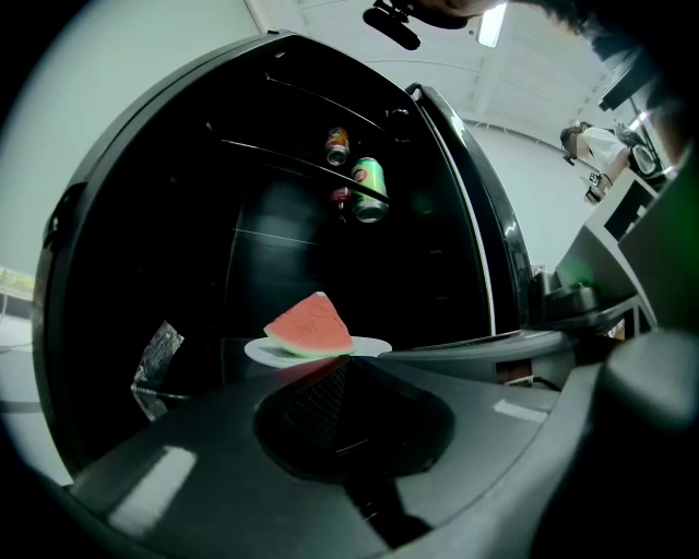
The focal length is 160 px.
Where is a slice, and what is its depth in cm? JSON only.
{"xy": [311, 329], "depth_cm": 15.4}
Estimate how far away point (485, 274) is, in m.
0.17
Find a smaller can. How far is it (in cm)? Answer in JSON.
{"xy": [339, 139], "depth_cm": 33.2}
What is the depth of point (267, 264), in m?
0.33
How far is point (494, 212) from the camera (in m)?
0.17
